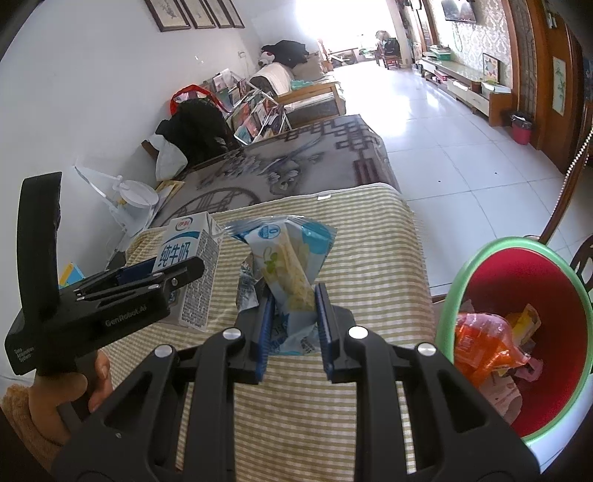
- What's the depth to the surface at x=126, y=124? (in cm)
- That's 73.3cm.
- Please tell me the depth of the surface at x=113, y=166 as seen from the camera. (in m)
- The camera is 0.683m from the surface at x=113, y=166.
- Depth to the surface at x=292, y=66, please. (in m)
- Looks like 2.613m.
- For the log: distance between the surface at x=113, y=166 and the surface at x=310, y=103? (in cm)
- They're about 170.3cm apart.
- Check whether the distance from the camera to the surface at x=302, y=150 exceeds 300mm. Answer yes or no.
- yes
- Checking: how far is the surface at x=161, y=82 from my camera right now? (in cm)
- 92.1cm or so.
